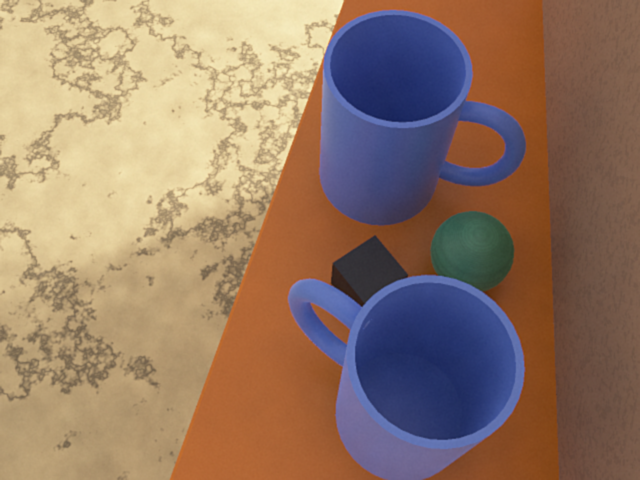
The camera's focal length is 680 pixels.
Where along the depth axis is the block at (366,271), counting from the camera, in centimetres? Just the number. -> 34.4
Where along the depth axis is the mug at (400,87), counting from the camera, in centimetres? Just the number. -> 37.7
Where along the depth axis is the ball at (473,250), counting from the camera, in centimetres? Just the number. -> 33.6
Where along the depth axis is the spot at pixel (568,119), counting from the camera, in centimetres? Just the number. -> 37.7
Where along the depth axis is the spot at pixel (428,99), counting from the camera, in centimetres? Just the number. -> 37.2
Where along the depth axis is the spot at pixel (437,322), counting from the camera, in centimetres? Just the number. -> 30.1
